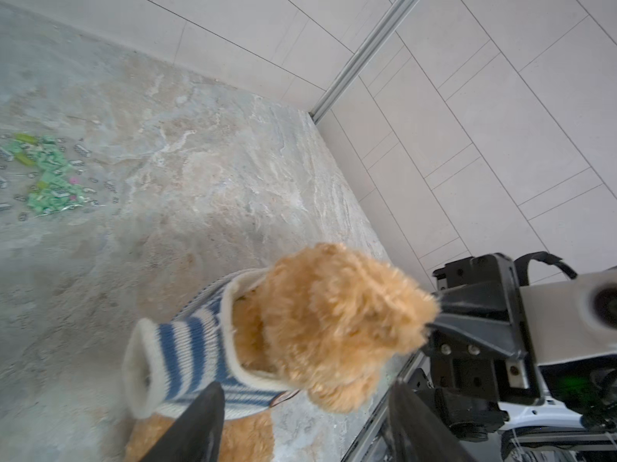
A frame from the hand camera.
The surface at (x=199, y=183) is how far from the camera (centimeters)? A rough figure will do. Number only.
42

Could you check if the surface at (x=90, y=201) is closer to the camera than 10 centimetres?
no

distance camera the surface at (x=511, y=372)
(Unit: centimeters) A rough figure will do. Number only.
18

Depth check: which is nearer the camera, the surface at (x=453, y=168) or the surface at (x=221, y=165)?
surface at (x=221, y=165)

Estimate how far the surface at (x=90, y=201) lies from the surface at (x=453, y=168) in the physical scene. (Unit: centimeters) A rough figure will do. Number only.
75

